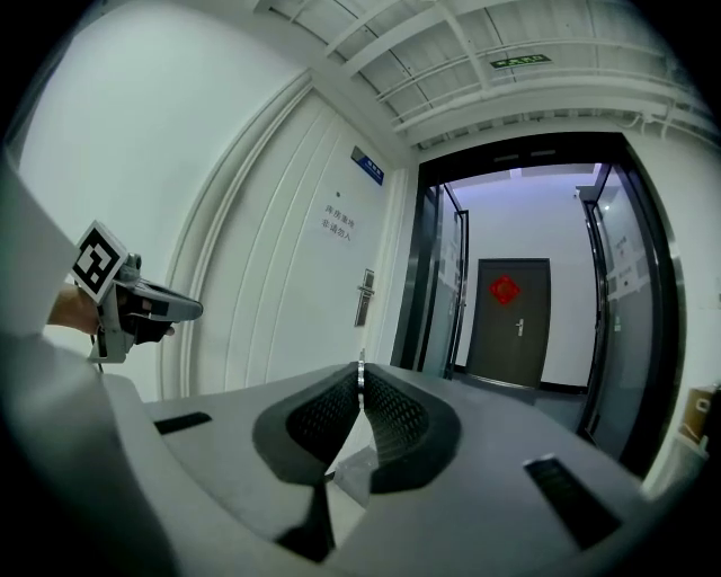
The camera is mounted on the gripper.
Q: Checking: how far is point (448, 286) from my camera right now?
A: ~147.7 centimeters
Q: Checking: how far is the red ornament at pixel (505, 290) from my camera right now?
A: ~263.1 centimeters
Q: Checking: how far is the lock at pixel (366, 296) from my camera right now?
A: ~98.6 centimeters
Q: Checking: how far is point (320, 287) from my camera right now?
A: ~77.1 centimeters
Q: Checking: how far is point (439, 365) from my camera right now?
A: ~141.3 centimeters
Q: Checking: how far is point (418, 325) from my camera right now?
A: ~119.9 centimeters
